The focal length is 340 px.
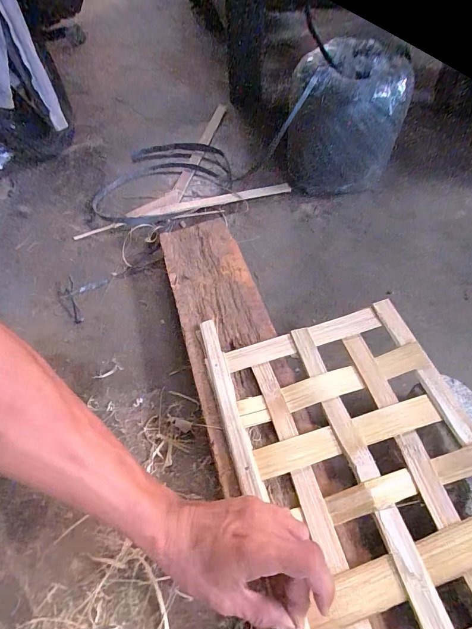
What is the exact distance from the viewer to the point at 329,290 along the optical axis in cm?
51.8

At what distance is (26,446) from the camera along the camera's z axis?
0.226 m

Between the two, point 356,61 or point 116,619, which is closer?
point 116,619

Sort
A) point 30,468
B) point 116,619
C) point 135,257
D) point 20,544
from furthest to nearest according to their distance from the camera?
point 135,257 > point 20,544 > point 116,619 > point 30,468

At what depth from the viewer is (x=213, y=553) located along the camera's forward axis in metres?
0.245

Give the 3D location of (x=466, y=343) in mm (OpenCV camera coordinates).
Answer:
(313, 39, 458)

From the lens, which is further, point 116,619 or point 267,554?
point 116,619

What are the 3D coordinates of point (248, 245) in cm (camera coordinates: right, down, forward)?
(2.1, -11.5, 56.8)

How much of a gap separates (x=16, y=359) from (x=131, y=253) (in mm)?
369

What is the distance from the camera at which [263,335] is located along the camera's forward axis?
0.415m

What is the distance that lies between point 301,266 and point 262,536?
1.286ft

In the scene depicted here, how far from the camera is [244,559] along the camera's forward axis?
23.6cm

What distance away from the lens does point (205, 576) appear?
24.6 centimetres

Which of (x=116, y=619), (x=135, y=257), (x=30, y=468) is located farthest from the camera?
(x=135, y=257)

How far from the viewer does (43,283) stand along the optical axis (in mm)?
543

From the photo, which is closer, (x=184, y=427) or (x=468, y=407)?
(x=468, y=407)

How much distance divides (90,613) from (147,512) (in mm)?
159

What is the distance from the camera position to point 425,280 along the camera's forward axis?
20.32 inches

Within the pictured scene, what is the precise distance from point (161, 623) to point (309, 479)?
0.608 ft

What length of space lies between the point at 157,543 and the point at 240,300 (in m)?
0.283

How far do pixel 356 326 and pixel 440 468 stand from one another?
6.35 inches

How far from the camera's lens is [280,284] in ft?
1.733

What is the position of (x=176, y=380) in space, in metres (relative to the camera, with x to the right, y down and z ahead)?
(-0.077, 0.086, 0.440)
